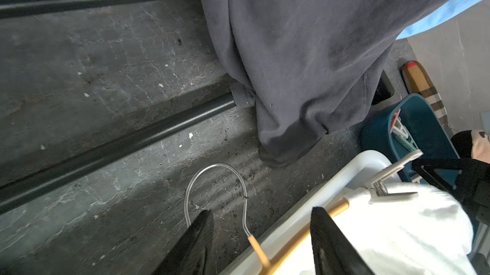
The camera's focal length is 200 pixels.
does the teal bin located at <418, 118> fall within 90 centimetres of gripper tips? yes
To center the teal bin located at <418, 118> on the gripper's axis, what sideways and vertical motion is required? 31.4 centimetres right and 10.8 centimetres down
